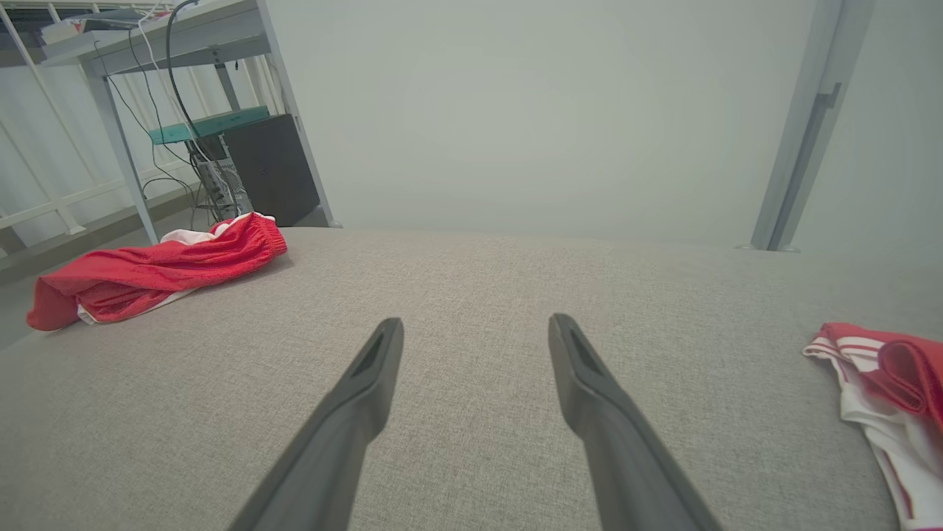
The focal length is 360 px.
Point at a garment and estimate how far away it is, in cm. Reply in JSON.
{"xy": [155, 270], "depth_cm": 39.8}
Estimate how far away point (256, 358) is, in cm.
30.4
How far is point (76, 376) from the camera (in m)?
0.32
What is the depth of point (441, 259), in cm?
42.6
